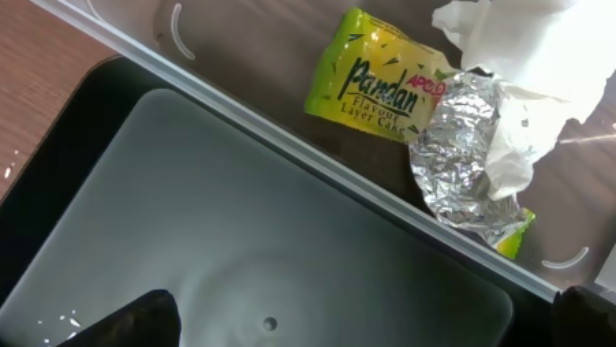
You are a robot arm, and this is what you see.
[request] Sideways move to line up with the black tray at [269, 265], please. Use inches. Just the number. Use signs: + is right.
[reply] -2.1
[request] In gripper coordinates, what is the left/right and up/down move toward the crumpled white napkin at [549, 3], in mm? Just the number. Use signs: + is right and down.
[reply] (+75, -48)
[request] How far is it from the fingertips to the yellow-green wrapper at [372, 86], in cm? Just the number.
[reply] 14.6
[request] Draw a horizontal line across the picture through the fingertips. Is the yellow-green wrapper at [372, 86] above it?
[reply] yes
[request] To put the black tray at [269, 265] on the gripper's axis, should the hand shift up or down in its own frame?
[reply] down
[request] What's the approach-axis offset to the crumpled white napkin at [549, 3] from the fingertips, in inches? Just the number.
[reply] 4.8
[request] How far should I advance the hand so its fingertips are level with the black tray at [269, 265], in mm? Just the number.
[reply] 121
